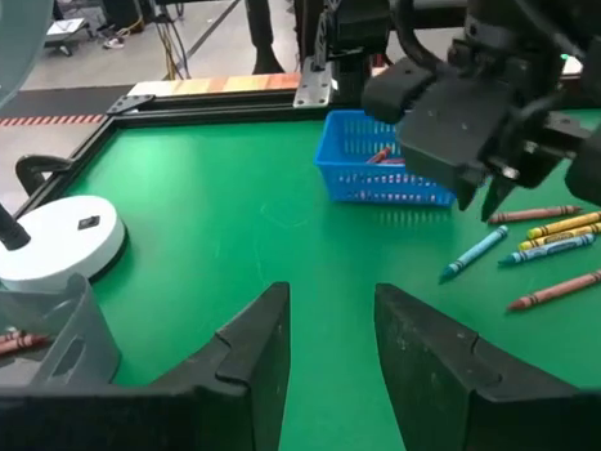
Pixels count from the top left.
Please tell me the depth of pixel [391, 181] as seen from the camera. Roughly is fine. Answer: 0.41 m
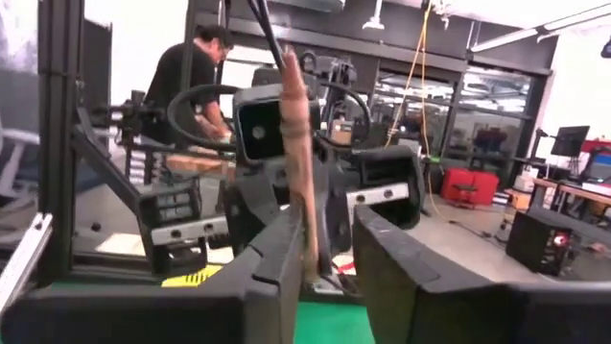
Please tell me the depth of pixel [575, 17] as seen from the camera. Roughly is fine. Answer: 4.01 m
